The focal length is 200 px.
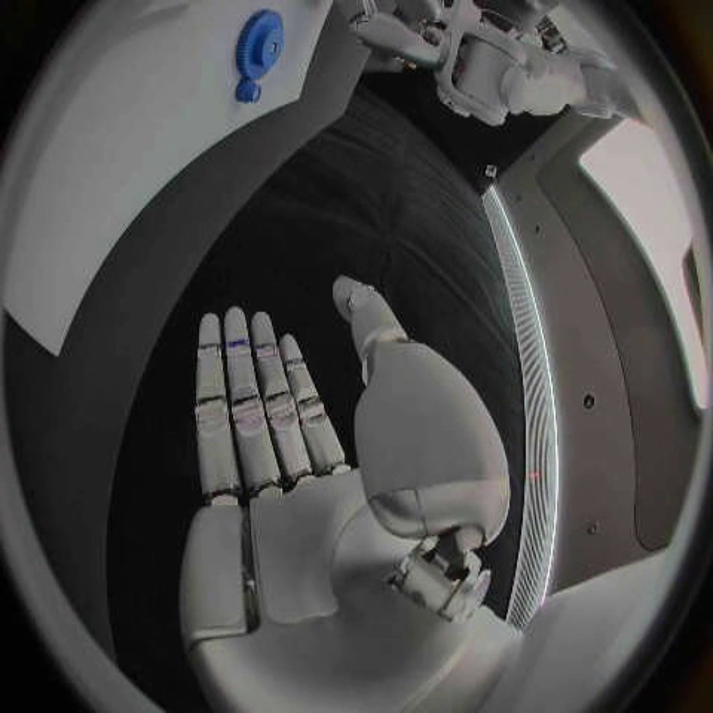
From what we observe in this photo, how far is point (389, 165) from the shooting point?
1.054 meters

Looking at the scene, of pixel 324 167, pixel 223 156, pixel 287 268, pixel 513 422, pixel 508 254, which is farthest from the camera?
pixel 508 254

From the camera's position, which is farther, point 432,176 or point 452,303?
point 432,176

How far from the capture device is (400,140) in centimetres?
126.6

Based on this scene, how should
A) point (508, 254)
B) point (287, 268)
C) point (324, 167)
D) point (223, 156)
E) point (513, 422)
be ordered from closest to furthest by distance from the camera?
point (223, 156) < point (287, 268) < point (324, 167) < point (513, 422) < point (508, 254)

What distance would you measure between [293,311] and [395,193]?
87.1 centimetres

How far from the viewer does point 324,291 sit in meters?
0.632

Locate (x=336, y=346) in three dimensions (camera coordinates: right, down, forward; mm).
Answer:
(-43, -25, 606)

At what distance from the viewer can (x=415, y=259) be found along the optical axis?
0.900 metres

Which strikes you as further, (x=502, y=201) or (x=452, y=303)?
(x=502, y=201)

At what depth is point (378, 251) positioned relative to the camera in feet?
2.606

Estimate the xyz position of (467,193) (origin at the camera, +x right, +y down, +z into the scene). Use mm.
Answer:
(1233, -1383, 1639)

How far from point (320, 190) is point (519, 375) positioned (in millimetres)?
1638

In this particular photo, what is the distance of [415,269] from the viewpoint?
881 mm

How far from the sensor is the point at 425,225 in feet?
3.402

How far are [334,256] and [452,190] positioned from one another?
1.530 meters

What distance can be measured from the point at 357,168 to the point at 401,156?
57.9cm

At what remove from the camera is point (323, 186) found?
29.58 inches

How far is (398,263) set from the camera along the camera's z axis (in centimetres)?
83.8

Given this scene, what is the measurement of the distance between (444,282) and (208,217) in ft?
3.450

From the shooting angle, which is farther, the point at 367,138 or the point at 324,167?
the point at 367,138

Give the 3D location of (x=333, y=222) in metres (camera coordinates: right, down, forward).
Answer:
(-0.068, -0.428, 0.724)

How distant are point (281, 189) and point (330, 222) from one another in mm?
225
